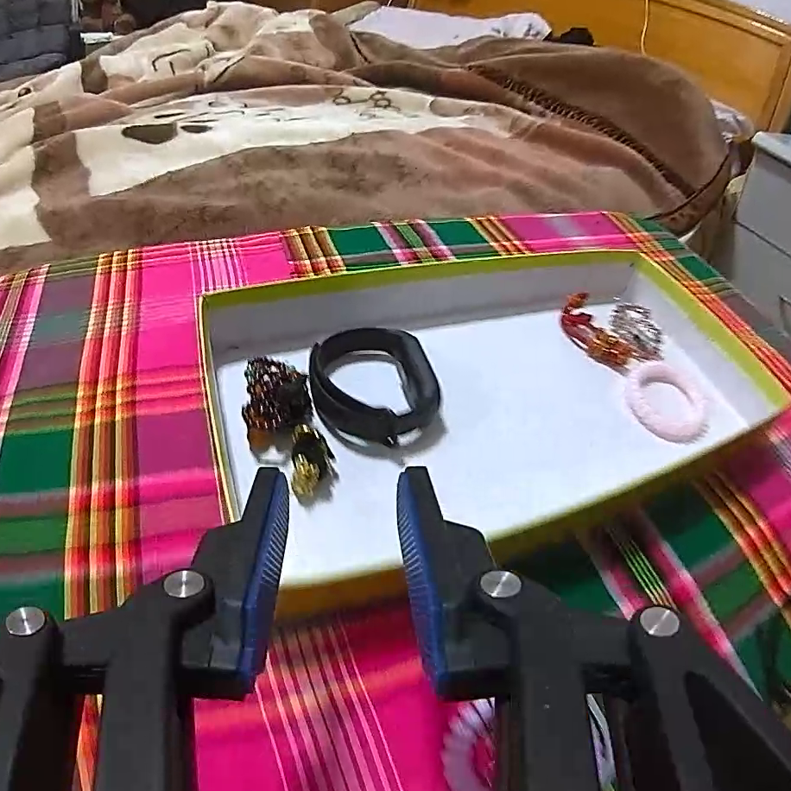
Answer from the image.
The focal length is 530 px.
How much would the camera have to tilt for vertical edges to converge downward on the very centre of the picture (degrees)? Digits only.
45
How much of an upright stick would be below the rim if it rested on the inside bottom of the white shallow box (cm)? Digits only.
3.1
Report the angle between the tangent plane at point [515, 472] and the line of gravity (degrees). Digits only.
89
